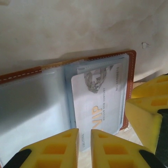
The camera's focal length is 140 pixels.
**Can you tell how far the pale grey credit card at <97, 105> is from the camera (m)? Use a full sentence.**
Seen from the camera, the pale grey credit card at <97, 105> lies at a depth of 0.133 m.

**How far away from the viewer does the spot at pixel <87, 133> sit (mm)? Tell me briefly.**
The spot at pixel <87, 133> sits 139 mm from the camera.

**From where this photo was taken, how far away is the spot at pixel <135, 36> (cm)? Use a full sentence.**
In this image, the depth of the spot at pixel <135, 36> is roughly 14.4 cm.

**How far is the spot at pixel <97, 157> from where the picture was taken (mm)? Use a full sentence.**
In camera coordinates, the spot at pixel <97, 157> has a depth of 59 mm.

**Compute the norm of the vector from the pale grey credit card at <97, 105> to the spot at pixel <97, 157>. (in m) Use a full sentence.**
As the crow flies, the pale grey credit card at <97, 105> to the spot at pixel <97, 157> is 0.075 m.

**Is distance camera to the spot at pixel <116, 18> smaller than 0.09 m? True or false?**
false

